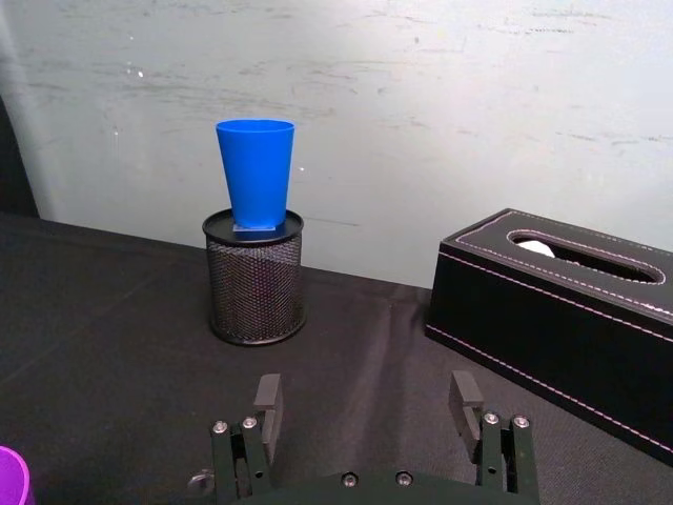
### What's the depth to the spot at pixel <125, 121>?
80.6cm

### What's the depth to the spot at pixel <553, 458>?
26.4cm

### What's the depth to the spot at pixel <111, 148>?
84.4cm

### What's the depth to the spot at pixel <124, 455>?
25.4cm

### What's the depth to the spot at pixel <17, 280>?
43.8cm

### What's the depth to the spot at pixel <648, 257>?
32.5cm

